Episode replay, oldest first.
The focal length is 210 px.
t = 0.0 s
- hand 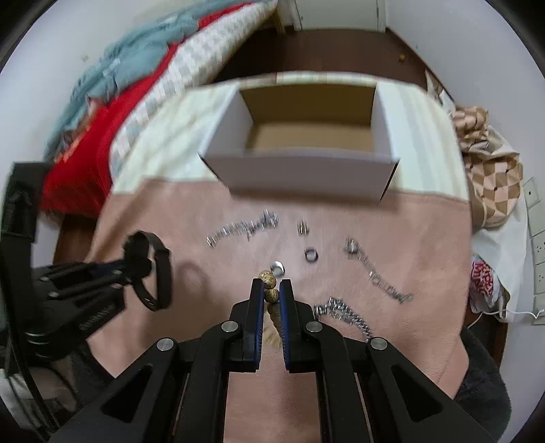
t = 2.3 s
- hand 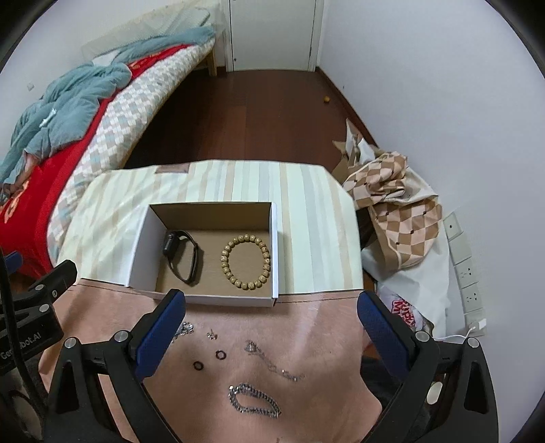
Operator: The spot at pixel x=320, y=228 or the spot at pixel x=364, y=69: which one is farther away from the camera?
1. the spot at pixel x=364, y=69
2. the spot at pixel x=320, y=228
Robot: 1
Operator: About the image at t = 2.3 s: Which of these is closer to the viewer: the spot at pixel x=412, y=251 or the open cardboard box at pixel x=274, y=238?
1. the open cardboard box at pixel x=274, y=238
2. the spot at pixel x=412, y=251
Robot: 1
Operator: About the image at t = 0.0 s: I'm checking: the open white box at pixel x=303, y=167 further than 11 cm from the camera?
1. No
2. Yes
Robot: 2
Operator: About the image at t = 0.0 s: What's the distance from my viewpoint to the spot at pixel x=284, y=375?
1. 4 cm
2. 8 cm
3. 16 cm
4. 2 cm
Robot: 3
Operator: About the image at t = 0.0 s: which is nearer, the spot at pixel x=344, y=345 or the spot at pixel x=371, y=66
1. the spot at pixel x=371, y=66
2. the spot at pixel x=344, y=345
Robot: 2
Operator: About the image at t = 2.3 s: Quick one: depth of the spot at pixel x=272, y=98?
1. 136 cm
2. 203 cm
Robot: 1
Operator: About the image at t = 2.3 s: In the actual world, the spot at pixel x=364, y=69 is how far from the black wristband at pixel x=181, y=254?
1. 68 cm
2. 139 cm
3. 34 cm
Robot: 2
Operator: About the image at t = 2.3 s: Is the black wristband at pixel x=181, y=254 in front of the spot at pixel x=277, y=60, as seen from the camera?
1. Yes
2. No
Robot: 1
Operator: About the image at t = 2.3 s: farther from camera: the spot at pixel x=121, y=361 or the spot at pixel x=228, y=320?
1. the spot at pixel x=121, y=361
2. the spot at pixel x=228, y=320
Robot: 2
